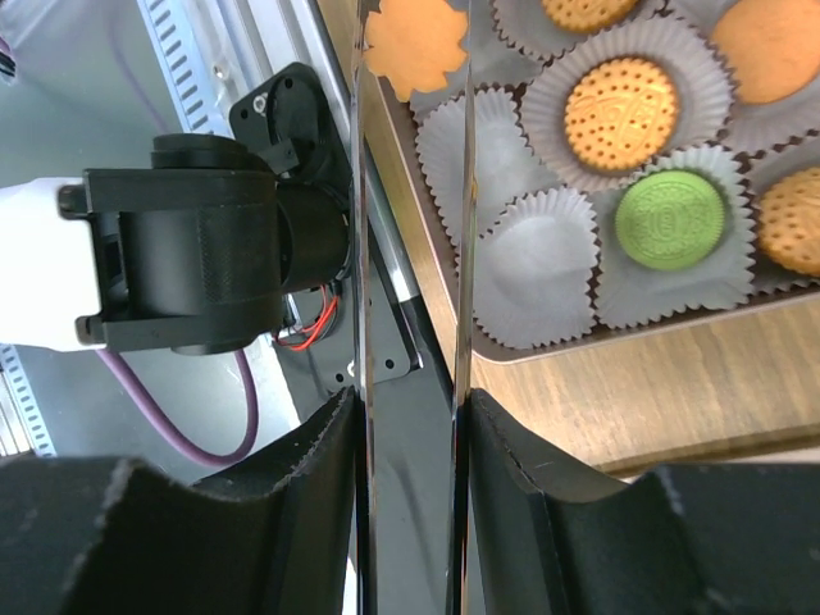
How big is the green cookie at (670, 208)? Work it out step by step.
Actual size ≈ 4.4 cm
Endpoints: (670, 171), (670, 270)
Size in pixels = 270 - 171 = 99 px
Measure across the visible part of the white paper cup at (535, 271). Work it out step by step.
Actual size ≈ 7.3 cm
Endpoints: (533, 347), (538, 193)
Size in pixels = √((538 - 533)² + (347 - 193)²) = 154 px
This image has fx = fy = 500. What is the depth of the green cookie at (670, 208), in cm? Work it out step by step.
Distance from the camera = focal length · actual size / size in pixels = 500 · 4.4 / 99 = 22.2 cm
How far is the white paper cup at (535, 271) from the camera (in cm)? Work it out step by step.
Distance from the camera = focal length · actual size / size in pixels = 500 · 7.3 / 154 = 23.7 cm
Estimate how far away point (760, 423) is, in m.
0.234
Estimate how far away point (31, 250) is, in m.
0.171
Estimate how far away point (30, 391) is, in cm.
52.9
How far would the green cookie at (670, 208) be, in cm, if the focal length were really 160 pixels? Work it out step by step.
Distance from the camera = focal length · actual size / size in pixels = 160 · 4.4 / 99 = 7.1 cm
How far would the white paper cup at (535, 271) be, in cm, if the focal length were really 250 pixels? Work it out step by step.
Distance from the camera = focal length · actual size / size in pixels = 250 · 7.3 / 154 = 11.9 cm
